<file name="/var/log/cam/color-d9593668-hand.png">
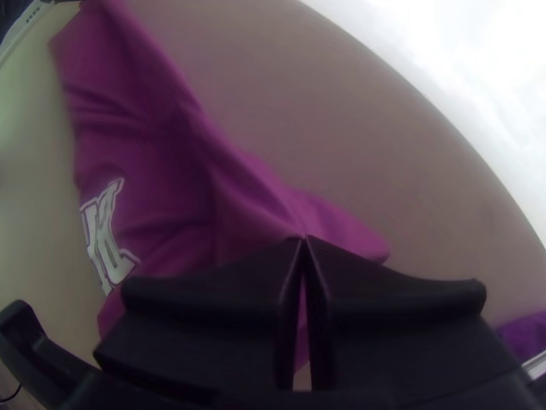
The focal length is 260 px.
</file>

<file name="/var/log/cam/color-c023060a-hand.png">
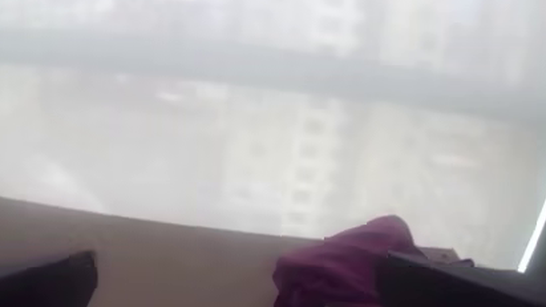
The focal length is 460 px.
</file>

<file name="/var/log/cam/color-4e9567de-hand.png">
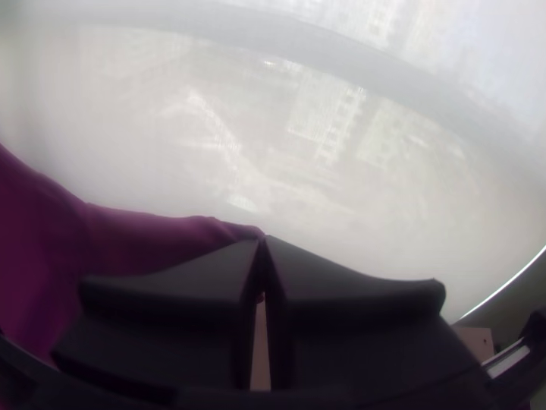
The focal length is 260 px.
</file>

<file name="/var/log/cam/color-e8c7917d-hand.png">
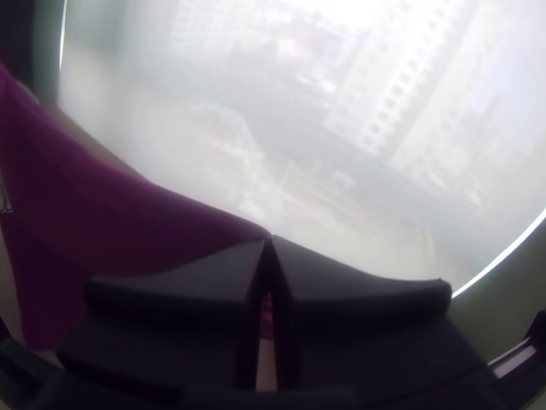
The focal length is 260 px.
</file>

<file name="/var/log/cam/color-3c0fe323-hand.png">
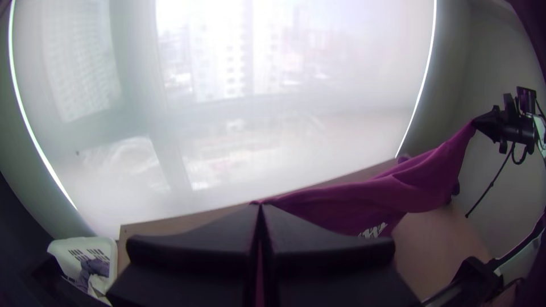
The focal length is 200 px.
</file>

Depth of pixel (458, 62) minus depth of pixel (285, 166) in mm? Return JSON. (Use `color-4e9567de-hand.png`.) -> {"estimate_mm": -145}
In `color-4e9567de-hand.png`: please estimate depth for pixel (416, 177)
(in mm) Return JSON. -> {"estimate_mm": 332}
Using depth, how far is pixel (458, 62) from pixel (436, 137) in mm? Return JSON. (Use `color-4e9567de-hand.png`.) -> {"estimate_mm": 108}
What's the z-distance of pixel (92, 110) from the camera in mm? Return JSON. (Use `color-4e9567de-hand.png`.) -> {"estimate_mm": 381}
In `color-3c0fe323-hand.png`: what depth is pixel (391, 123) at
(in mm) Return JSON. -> {"estimate_mm": 883}
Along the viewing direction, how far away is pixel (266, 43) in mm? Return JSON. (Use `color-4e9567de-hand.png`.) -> {"estimate_mm": 267}
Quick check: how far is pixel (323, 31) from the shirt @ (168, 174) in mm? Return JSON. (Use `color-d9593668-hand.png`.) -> {"estimate_mm": 204}
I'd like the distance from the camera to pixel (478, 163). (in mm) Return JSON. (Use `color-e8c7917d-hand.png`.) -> {"estimate_mm": 449}
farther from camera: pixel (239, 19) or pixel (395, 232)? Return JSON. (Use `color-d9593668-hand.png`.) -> {"estimate": "pixel (239, 19)"}
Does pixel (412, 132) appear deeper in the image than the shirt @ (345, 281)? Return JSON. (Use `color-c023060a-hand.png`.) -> {"estimate": true}
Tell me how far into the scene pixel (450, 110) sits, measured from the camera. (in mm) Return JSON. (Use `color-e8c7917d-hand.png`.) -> {"estimate_mm": 423}
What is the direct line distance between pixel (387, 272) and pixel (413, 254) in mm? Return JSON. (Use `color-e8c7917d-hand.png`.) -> {"estimate_mm": 106}
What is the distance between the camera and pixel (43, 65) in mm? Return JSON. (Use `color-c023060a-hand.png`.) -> {"estimate_mm": 669}
